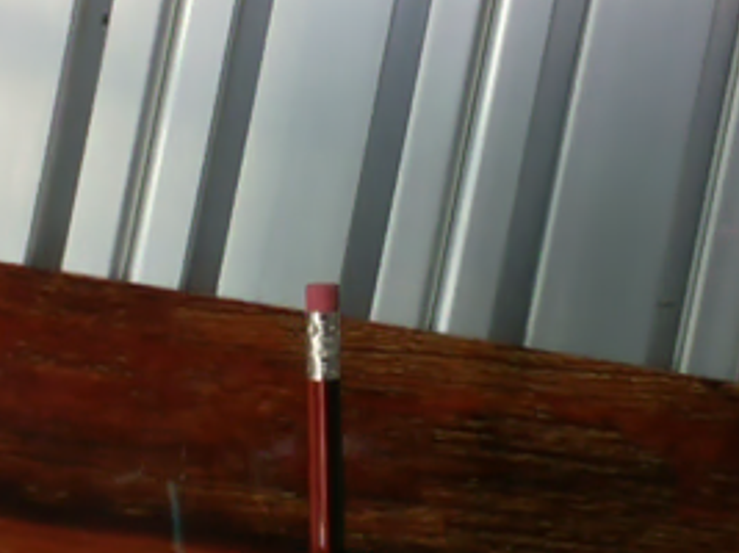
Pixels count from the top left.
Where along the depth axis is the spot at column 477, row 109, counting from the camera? 0.316 m
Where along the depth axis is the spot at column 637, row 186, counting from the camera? 0.317 m
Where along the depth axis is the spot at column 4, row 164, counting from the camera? 0.314 m
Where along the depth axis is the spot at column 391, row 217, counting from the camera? 0.316 m
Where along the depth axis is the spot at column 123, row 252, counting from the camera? 0.315 m
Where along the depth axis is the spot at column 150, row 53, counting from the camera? 0.314 m
